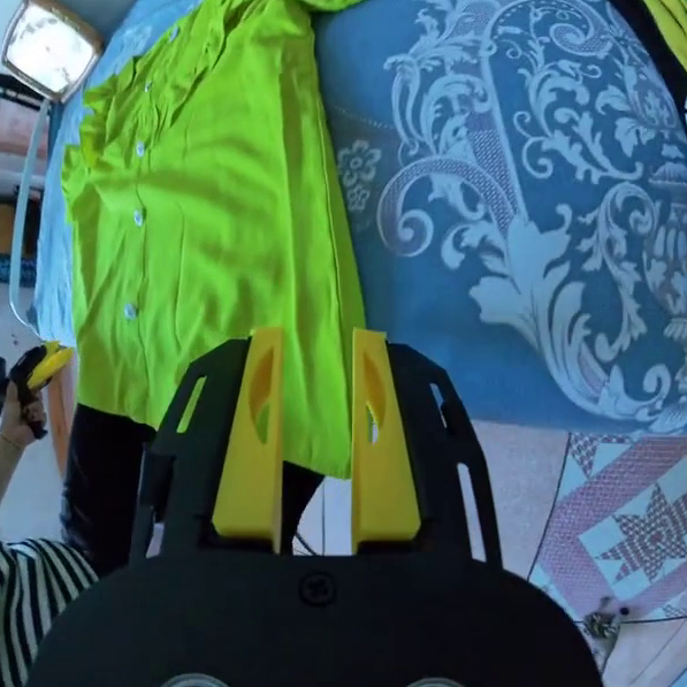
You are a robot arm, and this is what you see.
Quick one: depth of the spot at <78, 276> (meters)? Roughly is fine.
approx. 0.43 m
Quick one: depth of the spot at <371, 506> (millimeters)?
approx. 64 mm
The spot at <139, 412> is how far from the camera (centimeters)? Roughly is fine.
approx. 34 cm
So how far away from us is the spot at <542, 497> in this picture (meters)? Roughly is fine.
approx. 0.57 m
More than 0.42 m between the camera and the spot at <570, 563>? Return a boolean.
true
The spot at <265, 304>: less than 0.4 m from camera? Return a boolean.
true
